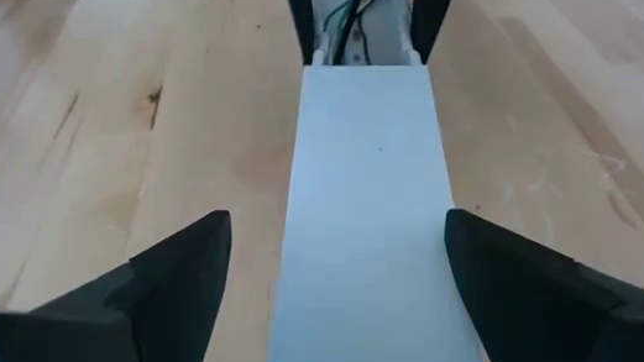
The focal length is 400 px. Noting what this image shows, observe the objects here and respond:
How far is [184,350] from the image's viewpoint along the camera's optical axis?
0.246ft

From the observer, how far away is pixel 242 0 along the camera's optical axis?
0.975ft

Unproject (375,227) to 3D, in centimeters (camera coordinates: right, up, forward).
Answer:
(1.5, -1.3, 11.7)

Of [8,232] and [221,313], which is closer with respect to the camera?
[221,313]

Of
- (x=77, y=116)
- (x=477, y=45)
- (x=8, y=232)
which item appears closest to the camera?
(x=8, y=232)

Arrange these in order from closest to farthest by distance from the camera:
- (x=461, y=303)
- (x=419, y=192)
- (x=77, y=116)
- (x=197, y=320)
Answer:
(x=197, y=320) → (x=461, y=303) → (x=419, y=192) → (x=77, y=116)

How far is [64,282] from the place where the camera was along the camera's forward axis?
163mm

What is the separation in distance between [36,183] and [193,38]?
135 mm

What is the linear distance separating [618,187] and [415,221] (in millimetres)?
124

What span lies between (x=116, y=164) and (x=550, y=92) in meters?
0.23

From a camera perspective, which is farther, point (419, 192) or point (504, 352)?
point (419, 192)

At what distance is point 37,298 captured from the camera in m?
0.16

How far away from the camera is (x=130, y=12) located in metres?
0.29

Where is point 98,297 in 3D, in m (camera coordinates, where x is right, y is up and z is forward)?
(-0.034, -0.018, 0.060)

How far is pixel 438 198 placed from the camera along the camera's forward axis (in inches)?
4.81

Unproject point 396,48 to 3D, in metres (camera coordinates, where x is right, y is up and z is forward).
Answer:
(0.035, 0.062, 0.189)

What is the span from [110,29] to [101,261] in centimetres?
19.3

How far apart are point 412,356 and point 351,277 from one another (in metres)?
0.02

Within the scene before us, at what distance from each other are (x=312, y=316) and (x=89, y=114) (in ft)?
0.64

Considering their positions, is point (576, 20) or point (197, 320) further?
point (576, 20)

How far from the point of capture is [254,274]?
16.3 centimetres

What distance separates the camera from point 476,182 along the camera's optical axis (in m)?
0.19

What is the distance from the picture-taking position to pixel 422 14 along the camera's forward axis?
0.17 metres
